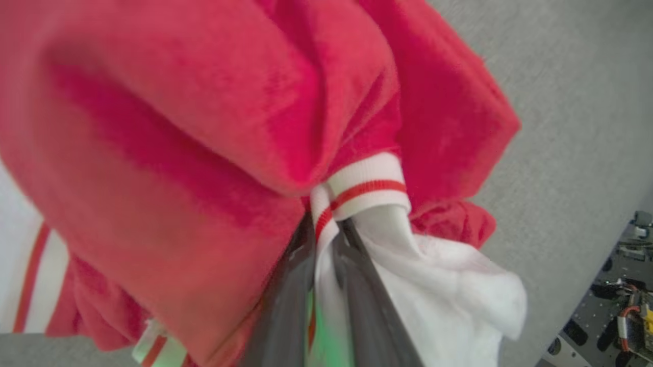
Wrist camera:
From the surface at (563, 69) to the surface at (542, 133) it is 45mm.
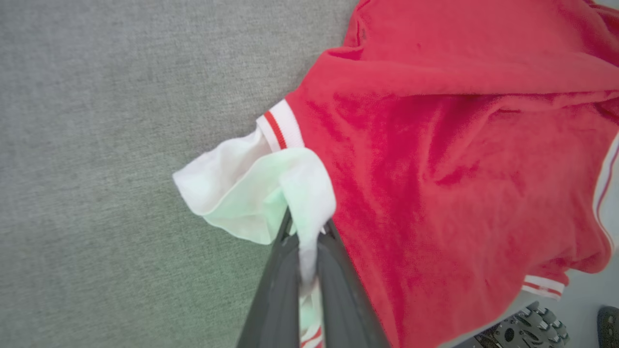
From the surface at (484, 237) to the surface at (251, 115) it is 165mm.
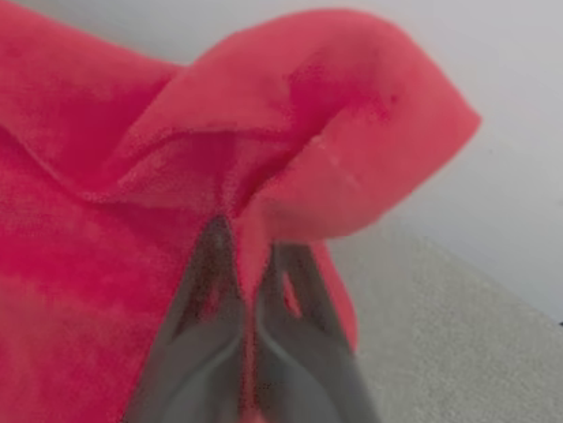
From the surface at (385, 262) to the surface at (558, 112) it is 180mm.
